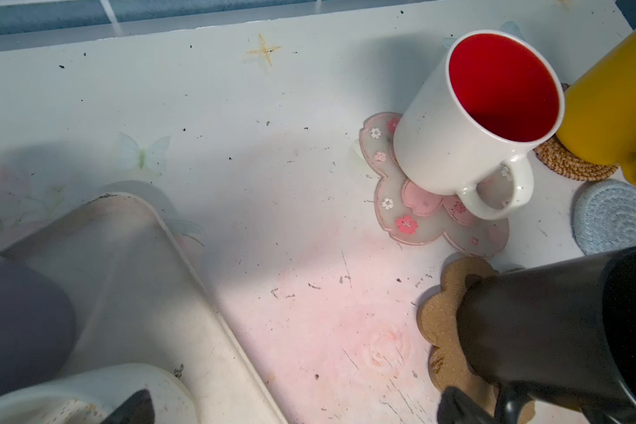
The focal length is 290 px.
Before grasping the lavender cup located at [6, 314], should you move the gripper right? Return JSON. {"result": false}
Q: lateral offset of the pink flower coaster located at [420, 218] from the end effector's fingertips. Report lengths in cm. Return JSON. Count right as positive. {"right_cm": 10.7}
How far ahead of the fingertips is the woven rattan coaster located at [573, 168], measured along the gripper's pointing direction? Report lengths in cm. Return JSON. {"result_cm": 21.0}
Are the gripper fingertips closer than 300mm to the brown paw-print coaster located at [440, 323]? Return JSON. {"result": true}
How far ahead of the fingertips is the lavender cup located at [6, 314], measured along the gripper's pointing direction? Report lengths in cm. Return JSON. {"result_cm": 4.2}
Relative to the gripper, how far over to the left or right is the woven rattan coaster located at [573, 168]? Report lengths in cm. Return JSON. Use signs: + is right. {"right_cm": 26.7}
